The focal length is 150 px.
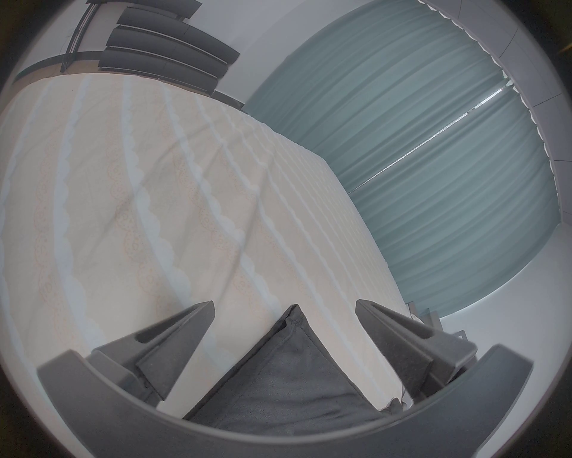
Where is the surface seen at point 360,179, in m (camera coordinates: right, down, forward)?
(0.649, -0.430, 1.224)

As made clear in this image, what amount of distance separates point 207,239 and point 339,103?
5.415ft

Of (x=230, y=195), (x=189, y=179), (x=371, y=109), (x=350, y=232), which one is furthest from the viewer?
(x=371, y=109)

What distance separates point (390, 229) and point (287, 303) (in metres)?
1.372

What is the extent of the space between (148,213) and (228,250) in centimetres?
8.5

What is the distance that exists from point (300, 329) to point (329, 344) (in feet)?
0.254

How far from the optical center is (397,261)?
3.988ft

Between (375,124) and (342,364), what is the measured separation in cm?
155.4

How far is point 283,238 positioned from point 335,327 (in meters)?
0.167

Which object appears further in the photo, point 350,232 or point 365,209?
point 365,209

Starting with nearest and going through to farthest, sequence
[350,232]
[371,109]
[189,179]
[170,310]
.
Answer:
1. [170,310]
2. [189,179]
3. [350,232]
4. [371,109]

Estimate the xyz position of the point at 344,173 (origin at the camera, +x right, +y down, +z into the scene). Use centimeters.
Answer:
(52.4, -49.0, 128.2)

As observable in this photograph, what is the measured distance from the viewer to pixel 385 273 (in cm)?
77.5

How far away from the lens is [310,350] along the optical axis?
15.4cm

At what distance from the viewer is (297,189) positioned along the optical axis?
1.233 ft

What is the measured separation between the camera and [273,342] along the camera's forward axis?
0.129m

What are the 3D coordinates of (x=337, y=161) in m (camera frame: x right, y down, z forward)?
(0.468, -0.606, 1.286)

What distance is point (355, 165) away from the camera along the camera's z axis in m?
1.218

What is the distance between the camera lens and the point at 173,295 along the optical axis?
9.7 cm

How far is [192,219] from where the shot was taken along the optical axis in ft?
0.458

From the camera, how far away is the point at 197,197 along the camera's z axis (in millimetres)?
156

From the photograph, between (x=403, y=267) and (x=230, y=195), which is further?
(x=403, y=267)

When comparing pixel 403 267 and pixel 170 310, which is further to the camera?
pixel 403 267
